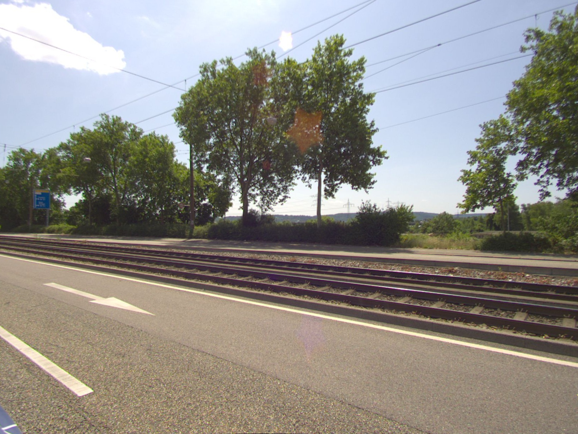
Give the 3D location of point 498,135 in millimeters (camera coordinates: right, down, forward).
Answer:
(13184, -4982, 23646)

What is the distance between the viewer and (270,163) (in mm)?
32867

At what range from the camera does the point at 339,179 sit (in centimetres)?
3220

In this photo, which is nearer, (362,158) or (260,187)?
(362,158)

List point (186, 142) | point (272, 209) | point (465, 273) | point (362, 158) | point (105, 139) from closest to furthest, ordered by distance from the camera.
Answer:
point (465, 273) < point (362, 158) < point (186, 142) < point (272, 209) < point (105, 139)

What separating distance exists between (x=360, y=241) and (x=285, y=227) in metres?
7.36

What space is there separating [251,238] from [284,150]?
357 inches

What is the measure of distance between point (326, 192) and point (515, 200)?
51.0ft

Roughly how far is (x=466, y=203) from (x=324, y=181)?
13.8 metres

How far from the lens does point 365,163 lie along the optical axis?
91.7ft

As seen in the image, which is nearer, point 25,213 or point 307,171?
point 307,171

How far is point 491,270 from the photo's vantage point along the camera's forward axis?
36.4 feet

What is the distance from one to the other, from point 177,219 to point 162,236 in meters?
10.2

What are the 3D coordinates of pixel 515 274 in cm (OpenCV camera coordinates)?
(632, 157, 1054)

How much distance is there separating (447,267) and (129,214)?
46.1 m

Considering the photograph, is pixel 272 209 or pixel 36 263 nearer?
pixel 36 263

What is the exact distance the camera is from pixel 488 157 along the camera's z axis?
22.7m

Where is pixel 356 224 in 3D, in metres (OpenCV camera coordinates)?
(5.36, 0.54, 29.25)

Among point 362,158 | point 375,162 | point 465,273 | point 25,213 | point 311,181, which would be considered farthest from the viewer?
point 25,213

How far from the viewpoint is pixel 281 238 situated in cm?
3171

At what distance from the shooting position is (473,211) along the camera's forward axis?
23.0 meters

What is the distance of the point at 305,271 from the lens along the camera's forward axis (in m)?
11.5

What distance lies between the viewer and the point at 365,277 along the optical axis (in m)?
10.3
